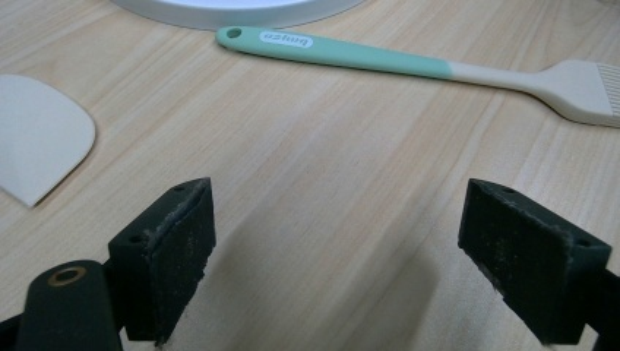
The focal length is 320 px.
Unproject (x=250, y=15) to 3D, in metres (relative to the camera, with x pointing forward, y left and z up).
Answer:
(0.149, 0.028, 0.076)

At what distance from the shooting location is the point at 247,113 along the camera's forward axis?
0.444 ft

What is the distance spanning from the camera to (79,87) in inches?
5.43

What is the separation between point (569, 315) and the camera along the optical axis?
0.211 ft

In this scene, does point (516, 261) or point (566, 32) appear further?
point (566, 32)

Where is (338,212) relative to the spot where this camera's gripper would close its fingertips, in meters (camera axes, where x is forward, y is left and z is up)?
(0.004, -0.001, -0.006)

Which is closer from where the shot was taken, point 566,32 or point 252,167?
point 252,167

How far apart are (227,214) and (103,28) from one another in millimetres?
117

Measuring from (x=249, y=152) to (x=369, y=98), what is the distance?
58 millimetres

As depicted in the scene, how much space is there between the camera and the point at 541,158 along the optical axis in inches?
5.17

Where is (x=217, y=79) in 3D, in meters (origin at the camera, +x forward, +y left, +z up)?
(0.142, 0.042, 0.043)

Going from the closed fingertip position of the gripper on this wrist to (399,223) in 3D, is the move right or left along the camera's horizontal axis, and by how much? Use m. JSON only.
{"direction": "right", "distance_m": 0.023}

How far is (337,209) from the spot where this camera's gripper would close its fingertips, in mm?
7

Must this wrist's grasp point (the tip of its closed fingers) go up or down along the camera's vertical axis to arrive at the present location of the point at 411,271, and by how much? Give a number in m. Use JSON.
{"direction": "down", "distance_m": 0.026}

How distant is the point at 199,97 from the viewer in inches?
5.43

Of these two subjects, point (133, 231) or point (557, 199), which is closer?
point (133, 231)

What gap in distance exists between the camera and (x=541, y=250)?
0.219 feet

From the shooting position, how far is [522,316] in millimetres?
72

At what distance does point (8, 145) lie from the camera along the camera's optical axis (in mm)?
124

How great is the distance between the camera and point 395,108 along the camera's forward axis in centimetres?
13.9

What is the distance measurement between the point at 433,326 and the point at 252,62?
13.0 centimetres

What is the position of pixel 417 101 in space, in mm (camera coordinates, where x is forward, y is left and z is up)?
(141, -48, 33)

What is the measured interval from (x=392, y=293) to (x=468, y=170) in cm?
5.9

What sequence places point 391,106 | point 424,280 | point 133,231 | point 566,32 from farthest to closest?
point 566,32 > point 391,106 > point 424,280 > point 133,231

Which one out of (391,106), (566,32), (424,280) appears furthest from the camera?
(566,32)

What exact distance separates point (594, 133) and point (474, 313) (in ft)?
0.330
